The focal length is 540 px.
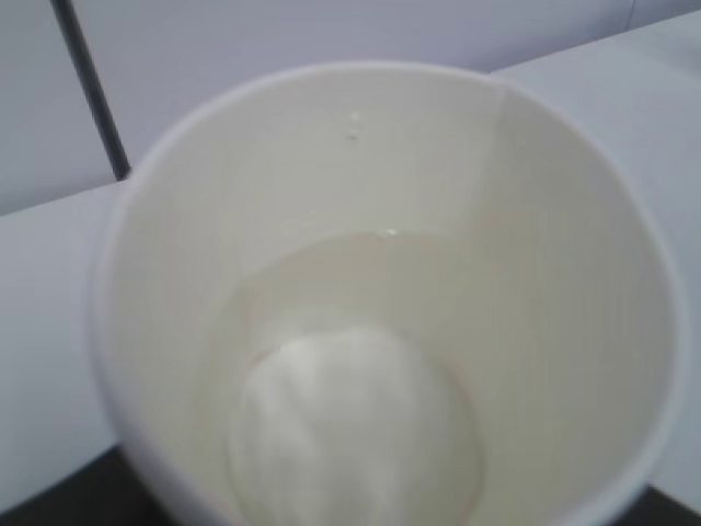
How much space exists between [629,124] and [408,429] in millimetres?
236

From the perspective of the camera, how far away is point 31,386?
0.593 feet

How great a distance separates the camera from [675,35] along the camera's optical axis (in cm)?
41.0

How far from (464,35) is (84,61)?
228 millimetres

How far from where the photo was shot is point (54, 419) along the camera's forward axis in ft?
0.560

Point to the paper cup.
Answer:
(385, 274)

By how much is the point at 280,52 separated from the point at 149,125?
7.8 cm

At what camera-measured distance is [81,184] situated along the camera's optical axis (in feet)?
0.894

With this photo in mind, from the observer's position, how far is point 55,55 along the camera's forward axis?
9.20 inches

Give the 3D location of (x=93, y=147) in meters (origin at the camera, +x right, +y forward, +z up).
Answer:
(-0.125, 0.264, 0.048)

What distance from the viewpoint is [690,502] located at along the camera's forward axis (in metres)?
0.146

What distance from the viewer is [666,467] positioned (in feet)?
0.505

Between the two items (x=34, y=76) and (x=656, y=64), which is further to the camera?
(x=656, y=64)

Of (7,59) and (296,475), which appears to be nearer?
(296,475)

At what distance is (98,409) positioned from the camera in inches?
6.81

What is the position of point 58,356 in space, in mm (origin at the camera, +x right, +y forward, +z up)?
(-102, 190, -39)

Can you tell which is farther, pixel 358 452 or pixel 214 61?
pixel 214 61
